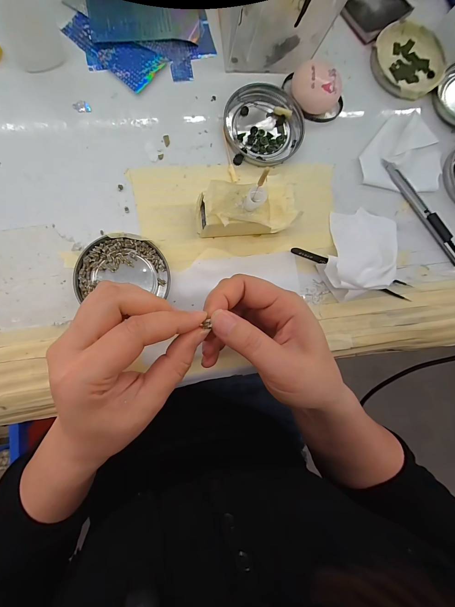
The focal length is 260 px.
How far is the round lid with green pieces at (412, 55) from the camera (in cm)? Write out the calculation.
Endpoints: (408, 21), (408, 100)
Real size ≈ 8.6 cm
Size in the image = 100 − 21 = 79 px
Distance from the camera = focal length × real size / size in the image = 260 × 8.6 / 79 = 28.3 cm
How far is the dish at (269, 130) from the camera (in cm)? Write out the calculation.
Endpoints: (264, 83), (264, 166)
Real size ≈ 8.2 cm
Size in the image = 166 − 83 = 83 px
Distance from the camera = focal length × real size / size in the image = 260 × 8.2 / 83 = 25.7 cm
